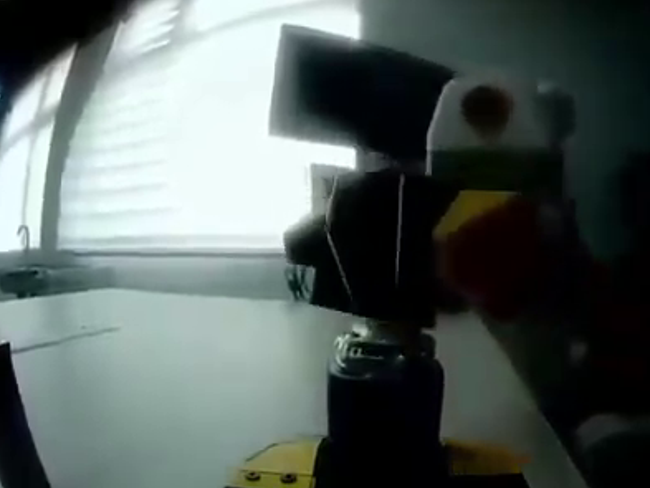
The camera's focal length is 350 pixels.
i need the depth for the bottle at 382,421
About 84 mm.
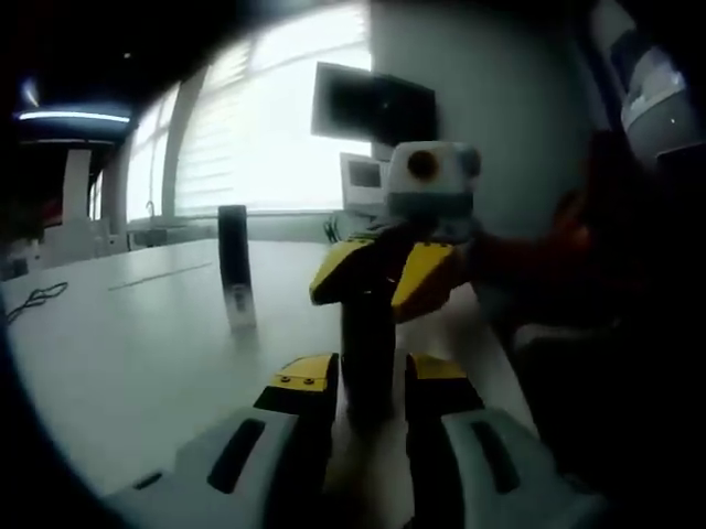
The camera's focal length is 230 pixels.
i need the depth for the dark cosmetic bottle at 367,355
About 107 mm.
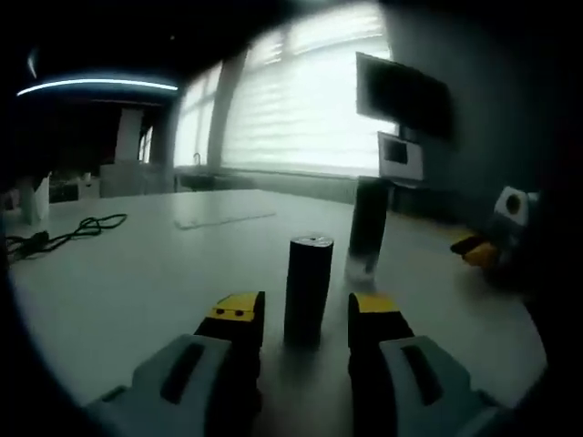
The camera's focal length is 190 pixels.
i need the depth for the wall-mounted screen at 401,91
About 752 mm.
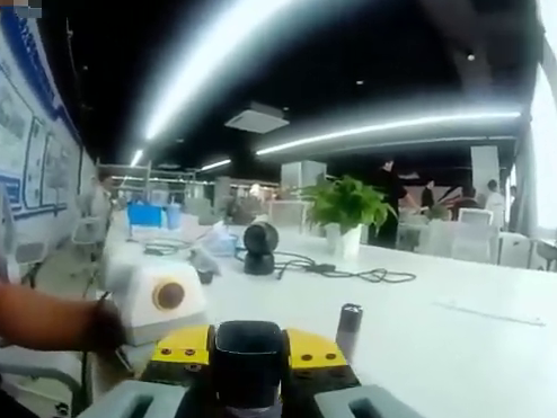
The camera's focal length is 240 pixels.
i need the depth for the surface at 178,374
About 60 mm.
